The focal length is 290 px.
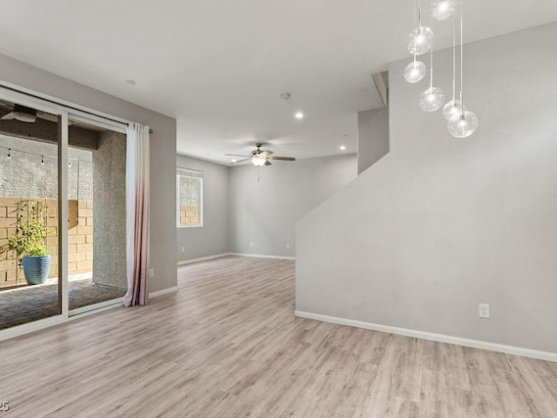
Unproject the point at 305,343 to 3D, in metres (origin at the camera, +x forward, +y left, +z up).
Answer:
(2.91, -0.27, -1.34)

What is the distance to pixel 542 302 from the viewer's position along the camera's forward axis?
266cm

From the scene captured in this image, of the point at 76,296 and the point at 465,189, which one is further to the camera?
the point at 76,296

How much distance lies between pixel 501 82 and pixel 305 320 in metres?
3.20

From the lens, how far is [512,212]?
2.77 meters

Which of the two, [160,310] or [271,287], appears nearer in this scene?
[160,310]

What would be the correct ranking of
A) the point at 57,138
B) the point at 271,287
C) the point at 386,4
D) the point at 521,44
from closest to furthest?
the point at 386,4, the point at 521,44, the point at 57,138, the point at 271,287

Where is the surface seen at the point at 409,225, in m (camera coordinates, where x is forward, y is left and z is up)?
(3.14, -1.38, -0.18)

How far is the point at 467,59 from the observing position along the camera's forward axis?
2963 mm

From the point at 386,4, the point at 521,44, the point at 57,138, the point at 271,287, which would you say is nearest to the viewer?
the point at 386,4

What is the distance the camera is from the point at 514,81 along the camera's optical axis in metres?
2.81

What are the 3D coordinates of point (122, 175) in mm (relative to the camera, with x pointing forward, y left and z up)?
(4279, 2356, 502)

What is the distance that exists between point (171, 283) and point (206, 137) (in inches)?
119

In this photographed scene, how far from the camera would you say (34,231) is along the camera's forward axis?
3.25 meters

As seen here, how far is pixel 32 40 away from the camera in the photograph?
2.64 metres

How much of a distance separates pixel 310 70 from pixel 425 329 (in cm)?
306

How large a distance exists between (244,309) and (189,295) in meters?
1.19

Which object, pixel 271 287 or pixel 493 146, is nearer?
pixel 493 146

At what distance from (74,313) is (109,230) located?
1207mm

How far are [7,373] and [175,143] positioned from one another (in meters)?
3.68

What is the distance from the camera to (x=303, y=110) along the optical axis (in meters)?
4.58

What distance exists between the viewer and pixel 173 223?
16.1 ft

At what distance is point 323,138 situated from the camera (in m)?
6.28
